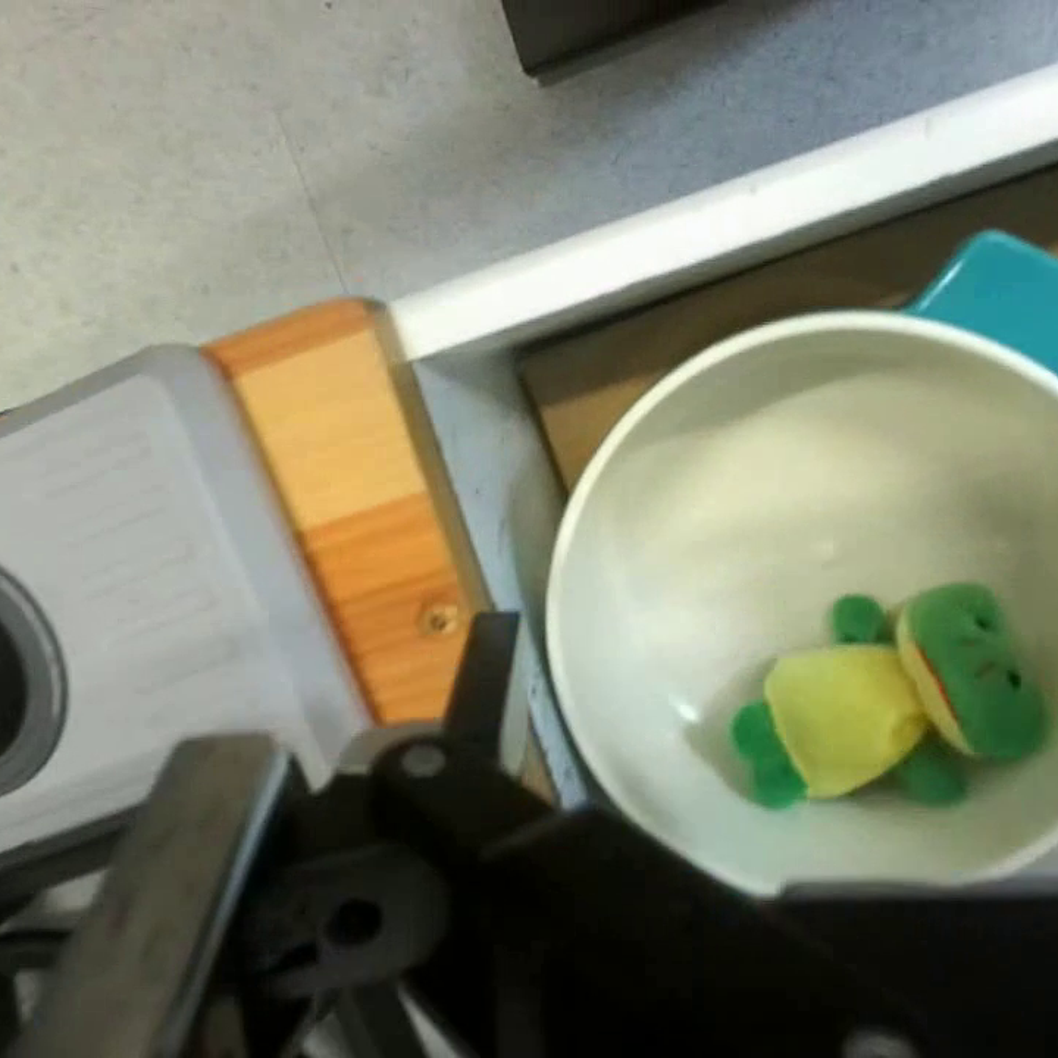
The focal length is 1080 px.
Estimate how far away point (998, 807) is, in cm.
22.8
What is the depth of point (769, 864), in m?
0.232
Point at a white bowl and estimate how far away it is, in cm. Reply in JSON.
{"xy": [857, 457], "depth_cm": 24.1}
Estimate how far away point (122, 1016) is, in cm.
7.6
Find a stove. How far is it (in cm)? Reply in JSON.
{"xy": [34, 612], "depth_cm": 19.9}
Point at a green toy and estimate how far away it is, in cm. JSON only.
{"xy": [916, 678], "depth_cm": 23.5}
